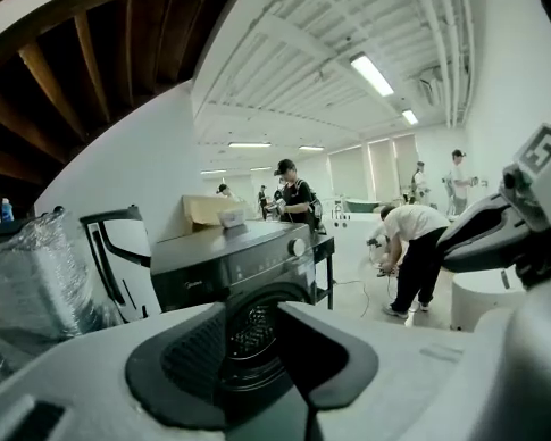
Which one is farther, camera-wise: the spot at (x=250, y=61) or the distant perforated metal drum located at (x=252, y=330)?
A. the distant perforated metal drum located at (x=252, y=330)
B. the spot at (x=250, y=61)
B
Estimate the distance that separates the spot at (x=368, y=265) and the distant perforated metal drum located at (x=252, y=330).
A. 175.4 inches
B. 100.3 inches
B
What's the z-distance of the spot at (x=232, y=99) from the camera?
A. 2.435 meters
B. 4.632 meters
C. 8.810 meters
A
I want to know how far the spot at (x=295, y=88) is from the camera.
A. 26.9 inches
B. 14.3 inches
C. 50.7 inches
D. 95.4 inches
D
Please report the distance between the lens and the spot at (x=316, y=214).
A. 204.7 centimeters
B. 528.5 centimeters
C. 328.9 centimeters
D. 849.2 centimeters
A
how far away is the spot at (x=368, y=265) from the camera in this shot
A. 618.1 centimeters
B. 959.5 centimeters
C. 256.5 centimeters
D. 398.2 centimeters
C
